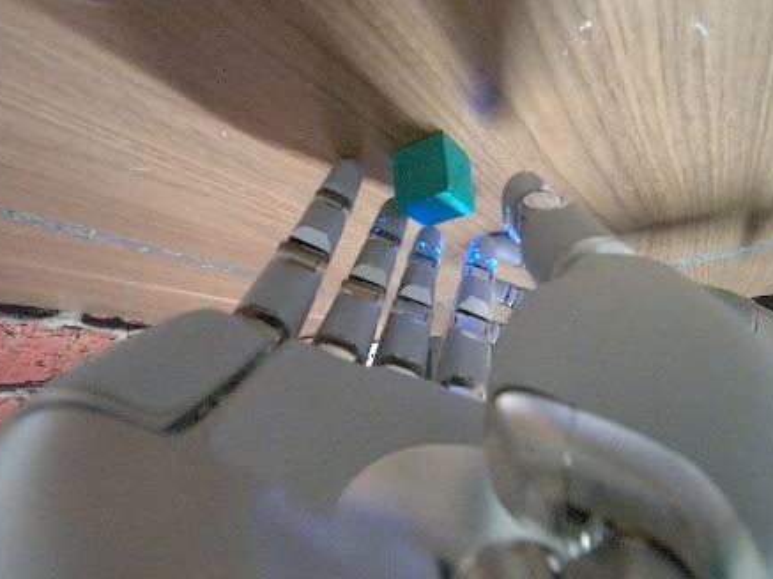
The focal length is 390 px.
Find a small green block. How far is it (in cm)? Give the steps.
Position in the image: (432, 172)
Edge pixels: (395, 190), (470, 169)
Apparent size = √((470 - 395)² + (190 - 169)²) = 78 px
Real size ≈ 3.4 cm
Depth = focal length · real size / apparent size = 390 · 3.4 / 78 = 17.0 cm
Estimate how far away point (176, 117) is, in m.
0.148
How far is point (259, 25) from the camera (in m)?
0.113
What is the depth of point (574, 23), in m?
0.116
